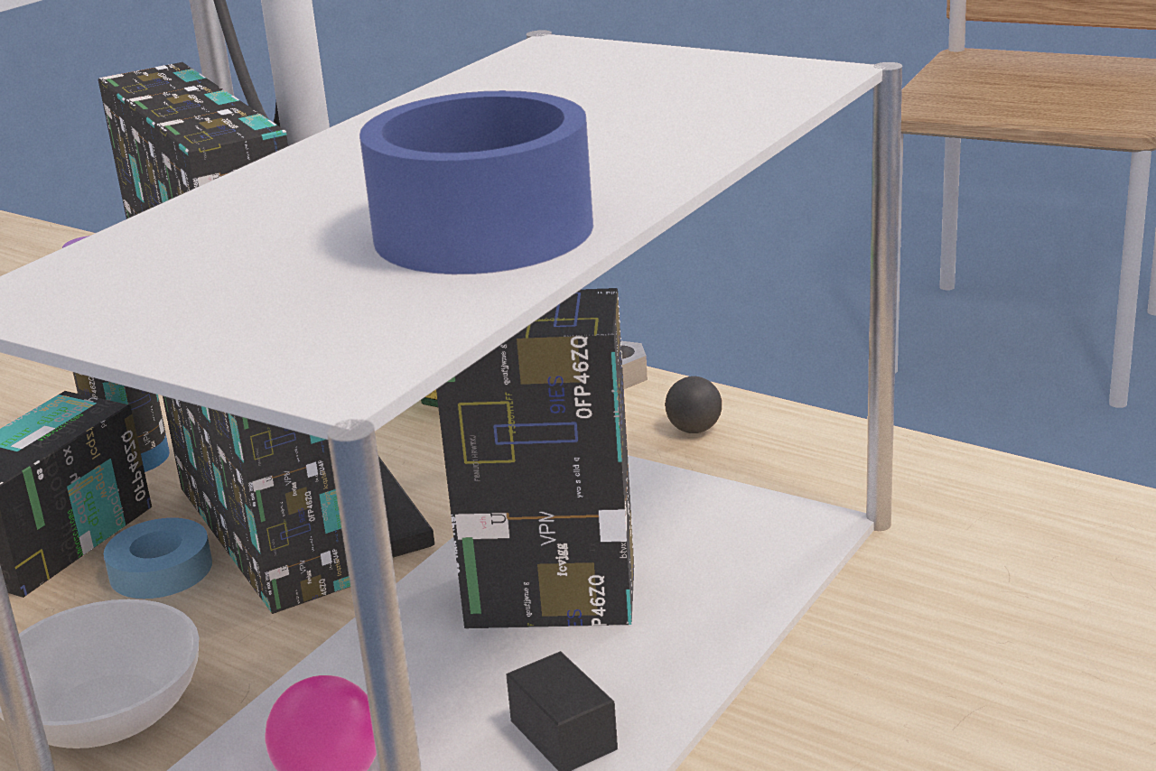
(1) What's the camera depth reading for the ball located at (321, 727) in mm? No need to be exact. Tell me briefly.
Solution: Depth: 772mm.
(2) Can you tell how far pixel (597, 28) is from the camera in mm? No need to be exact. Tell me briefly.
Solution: Estimated at 5027mm.
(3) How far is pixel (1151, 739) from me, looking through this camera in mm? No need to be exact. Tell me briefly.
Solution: 806mm, roughly.
